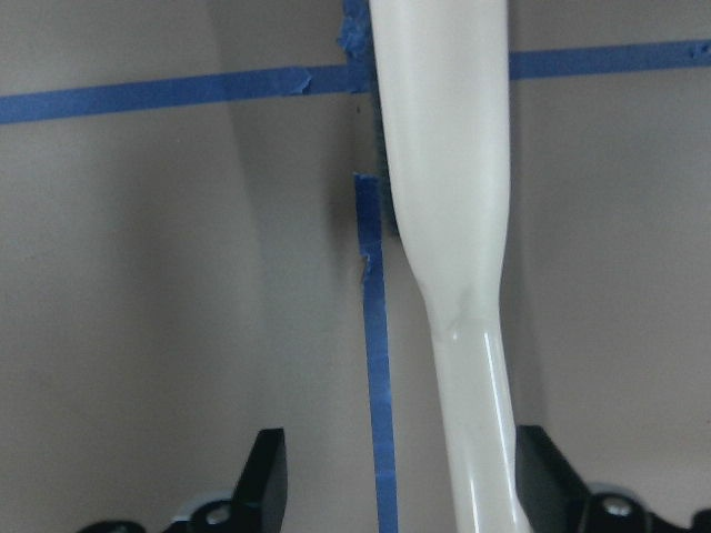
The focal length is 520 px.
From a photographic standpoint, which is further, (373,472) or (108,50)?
(373,472)

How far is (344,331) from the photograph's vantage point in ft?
0.749

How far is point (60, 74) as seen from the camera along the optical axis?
191mm

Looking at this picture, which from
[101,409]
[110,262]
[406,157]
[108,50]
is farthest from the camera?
[101,409]

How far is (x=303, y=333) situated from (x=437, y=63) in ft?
0.411

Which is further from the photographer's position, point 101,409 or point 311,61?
point 101,409

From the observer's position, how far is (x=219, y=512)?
0.105m

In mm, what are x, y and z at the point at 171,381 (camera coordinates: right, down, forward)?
(-84, 51, 231)

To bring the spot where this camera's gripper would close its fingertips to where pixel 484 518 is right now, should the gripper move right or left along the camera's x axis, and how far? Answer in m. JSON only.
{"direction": "right", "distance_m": 0.033}

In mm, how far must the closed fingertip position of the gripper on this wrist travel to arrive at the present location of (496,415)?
39

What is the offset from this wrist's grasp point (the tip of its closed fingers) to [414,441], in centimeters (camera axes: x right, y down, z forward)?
(1.5, 2.6, 8.7)

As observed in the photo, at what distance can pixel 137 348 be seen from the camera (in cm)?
22.5

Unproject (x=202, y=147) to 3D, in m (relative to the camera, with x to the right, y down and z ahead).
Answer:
(-0.061, -0.047, 0.201)

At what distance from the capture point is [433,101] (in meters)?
0.159

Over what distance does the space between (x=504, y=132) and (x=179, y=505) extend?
0.742ft

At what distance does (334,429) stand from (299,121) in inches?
5.52

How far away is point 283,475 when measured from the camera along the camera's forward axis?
14.5 cm

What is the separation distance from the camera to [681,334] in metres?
0.238

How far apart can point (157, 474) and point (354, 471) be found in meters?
0.094

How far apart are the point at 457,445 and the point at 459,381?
23mm

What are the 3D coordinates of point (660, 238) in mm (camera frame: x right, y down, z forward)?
(131, -13, 223)

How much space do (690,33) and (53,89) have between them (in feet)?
0.801

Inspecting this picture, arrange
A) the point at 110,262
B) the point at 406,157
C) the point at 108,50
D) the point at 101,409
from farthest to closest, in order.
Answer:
the point at 101,409, the point at 110,262, the point at 108,50, the point at 406,157

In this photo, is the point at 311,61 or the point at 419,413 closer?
the point at 311,61

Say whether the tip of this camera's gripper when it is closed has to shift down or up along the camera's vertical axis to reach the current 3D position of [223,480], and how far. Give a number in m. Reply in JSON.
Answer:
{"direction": "down", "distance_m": 0.045}

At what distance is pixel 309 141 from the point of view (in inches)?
7.98

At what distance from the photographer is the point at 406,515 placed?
0.261m
